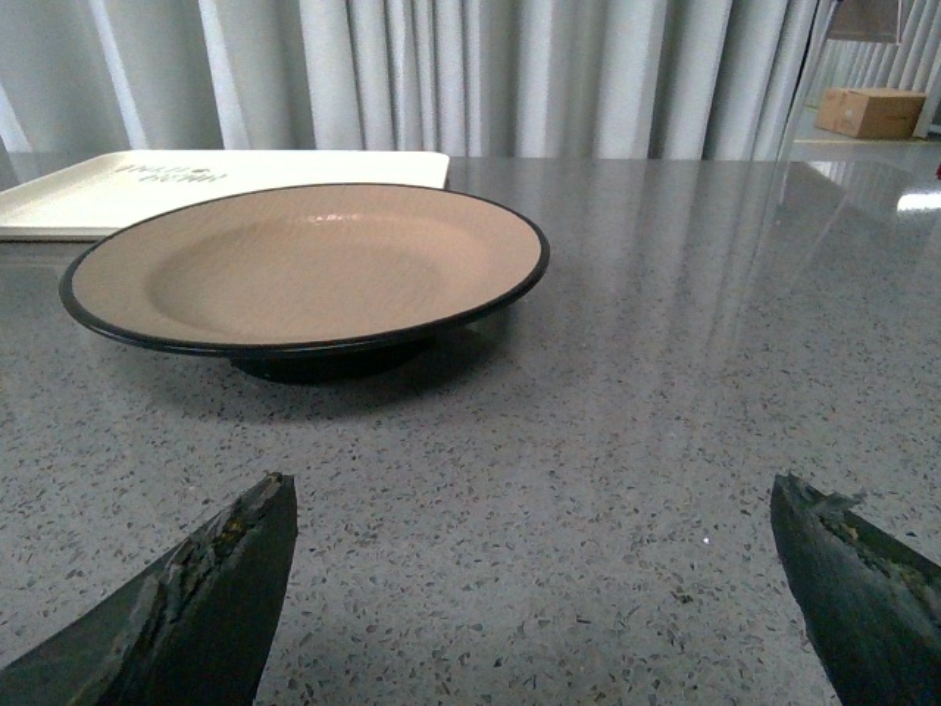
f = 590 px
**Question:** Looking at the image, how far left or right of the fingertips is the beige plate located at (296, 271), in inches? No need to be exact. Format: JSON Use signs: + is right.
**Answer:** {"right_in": -4}

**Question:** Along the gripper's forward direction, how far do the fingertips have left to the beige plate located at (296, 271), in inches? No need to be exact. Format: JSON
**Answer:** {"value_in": 9}

